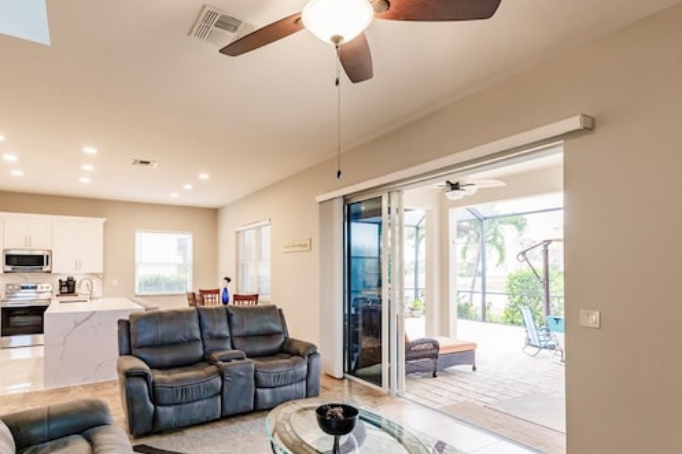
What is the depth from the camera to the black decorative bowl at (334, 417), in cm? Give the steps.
Opposite edges: (315, 413), (358, 413)
Physical span across the view ≈ 22.8 cm
Span in pixels = 358 − 315 = 43 px
Focal length ≈ 410 px
Distance = focal length × physical span ÷ span in pixels = 410 × 22.8 ÷ 43 = 217.4 cm
